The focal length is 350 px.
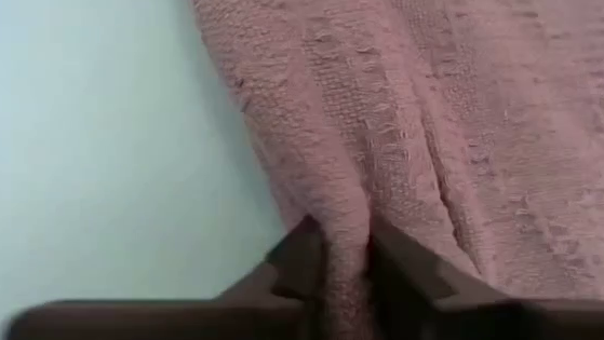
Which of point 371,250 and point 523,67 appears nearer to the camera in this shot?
point 371,250

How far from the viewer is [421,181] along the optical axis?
0.383 ft

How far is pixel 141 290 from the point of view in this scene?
0.110 metres

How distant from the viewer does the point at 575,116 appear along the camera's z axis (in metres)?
0.147

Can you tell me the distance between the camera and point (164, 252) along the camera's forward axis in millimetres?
113

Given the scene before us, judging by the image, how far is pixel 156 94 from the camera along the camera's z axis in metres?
0.122

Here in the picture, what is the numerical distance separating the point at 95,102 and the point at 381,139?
0.321 feet

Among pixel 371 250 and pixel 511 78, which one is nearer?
pixel 371 250

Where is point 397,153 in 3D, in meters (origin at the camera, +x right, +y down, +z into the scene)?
(0.031, -0.005, 0.115)

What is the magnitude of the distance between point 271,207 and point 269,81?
0.138 ft

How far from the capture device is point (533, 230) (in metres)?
0.135

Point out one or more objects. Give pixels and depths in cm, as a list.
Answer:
- towel [413, 103]: 12.2 cm

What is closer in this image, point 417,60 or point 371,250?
point 371,250

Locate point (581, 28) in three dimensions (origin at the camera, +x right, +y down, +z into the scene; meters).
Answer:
(0.124, -0.063, 0.152)

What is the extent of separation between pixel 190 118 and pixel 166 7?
0.044 metres

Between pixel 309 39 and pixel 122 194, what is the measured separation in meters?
0.081

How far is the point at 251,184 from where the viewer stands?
0.397 ft

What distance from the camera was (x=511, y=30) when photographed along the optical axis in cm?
14.4
